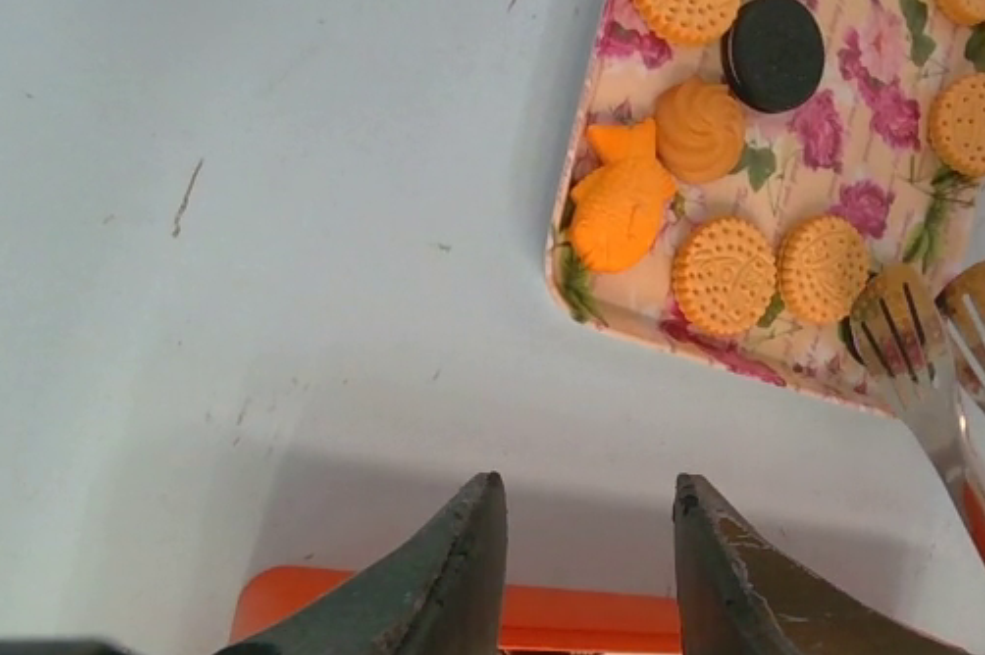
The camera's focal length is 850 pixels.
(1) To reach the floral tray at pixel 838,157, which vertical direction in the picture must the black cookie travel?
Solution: down
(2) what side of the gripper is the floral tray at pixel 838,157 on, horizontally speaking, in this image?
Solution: right
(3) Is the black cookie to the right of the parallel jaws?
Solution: Yes
